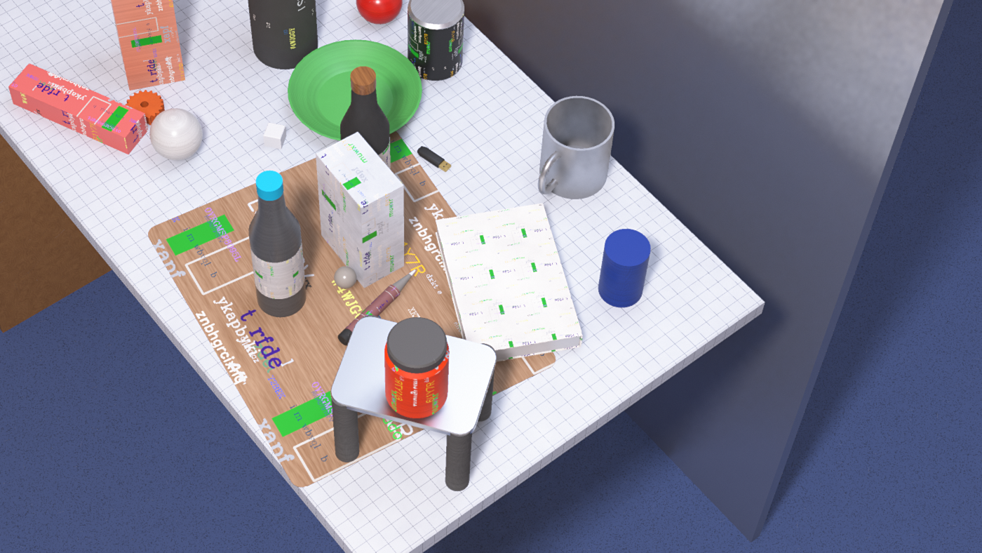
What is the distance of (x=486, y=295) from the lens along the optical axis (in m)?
2.14

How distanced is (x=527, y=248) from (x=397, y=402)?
359mm

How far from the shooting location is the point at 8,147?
2.79 metres

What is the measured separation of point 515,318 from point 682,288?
22.2 centimetres

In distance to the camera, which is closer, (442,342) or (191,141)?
(442,342)

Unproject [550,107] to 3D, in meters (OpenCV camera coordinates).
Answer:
(0.075, -0.212, 2.218)

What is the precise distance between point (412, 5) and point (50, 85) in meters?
0.48

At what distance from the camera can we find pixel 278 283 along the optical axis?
208.3 centimetres

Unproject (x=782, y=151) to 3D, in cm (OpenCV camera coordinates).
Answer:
(37.3, -16.0, 226.0)

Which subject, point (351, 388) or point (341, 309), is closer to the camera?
point (351, 388)

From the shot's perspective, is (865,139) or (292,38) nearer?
(865,139)

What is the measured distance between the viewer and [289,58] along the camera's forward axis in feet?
7.71

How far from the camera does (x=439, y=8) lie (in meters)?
2.29

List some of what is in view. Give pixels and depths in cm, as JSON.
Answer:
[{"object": "plate", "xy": [331, 88], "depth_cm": 234.6}, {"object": "box", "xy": [78, 108], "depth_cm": 227.0}]

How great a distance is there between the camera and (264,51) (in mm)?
2350

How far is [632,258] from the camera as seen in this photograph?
6.900 feet

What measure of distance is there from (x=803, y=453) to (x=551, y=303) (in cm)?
104.2

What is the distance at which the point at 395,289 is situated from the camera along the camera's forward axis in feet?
7.06
